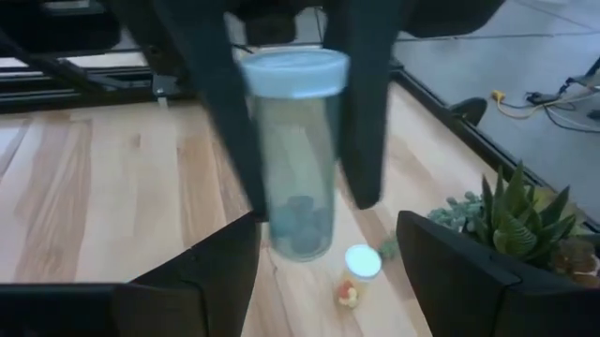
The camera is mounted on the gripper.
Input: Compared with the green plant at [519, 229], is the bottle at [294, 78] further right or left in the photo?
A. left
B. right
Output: A. left
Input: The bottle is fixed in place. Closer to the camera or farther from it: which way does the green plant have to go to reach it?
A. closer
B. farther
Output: A. closer
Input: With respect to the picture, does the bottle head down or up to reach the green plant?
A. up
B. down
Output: B. down
